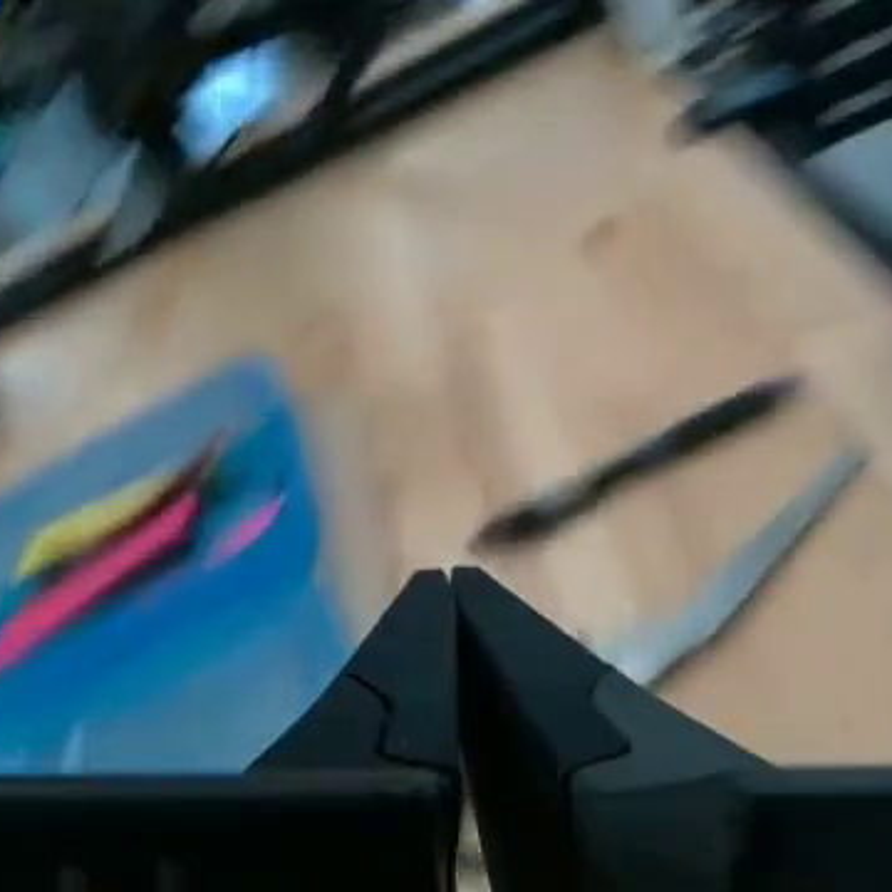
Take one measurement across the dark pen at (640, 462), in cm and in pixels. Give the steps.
Physical span ~ 13.6 cm
Edges: (476, 549), (796, 381)
Apparent span = sqrt((796 - 476)**2 + (549 - 381)**2) = 361 px
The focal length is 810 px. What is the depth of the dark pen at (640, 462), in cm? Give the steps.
Depth = focal length * physical span / apparent span = 810 * 13.6 / 361 = 30.5 cm
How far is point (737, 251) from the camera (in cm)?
35.8
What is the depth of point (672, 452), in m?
0.304
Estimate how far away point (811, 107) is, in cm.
40.7
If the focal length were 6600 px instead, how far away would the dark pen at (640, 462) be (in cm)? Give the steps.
Depth = focal length * physical span / apparent span = 6600 * 13.6 / 361 = 248.6 cm
